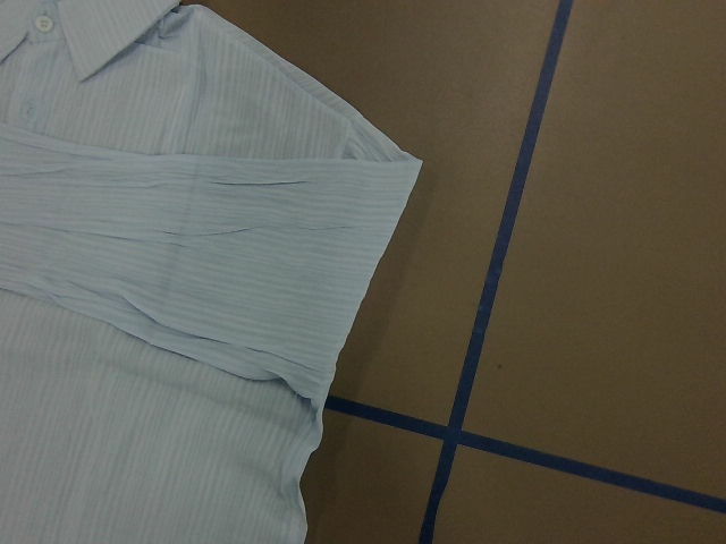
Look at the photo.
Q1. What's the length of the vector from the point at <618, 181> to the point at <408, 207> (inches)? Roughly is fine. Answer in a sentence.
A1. It's about 6 inches.

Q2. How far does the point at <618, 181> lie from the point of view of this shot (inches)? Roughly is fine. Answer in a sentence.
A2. I'd estimate 15 inches.

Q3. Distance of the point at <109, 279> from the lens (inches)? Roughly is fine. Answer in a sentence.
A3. It's 15 inches away.

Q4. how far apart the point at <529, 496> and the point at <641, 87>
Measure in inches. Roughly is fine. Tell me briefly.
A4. Best guess: 12 inches.

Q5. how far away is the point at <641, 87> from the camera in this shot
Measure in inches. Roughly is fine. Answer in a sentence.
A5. That's 16 inches.

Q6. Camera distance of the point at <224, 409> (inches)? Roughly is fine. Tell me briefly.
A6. 15 inches.

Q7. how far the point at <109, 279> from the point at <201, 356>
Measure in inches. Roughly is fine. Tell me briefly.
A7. roughly 3 inches

